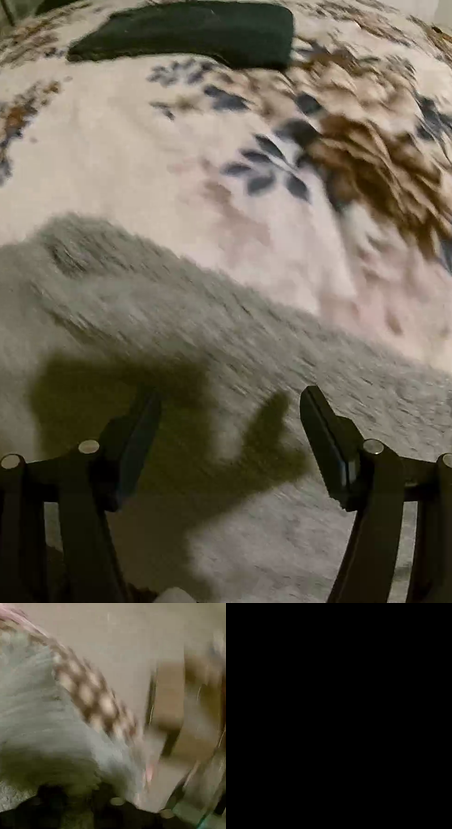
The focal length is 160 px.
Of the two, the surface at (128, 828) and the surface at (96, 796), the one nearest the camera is the surface at (128, 828).
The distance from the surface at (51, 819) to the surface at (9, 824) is 2.1 centimetres.
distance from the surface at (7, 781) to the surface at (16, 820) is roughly 3.5 centimetres
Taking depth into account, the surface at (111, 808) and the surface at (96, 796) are 1.5 centimetres apart.
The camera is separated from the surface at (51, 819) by 6.4 centimetres.
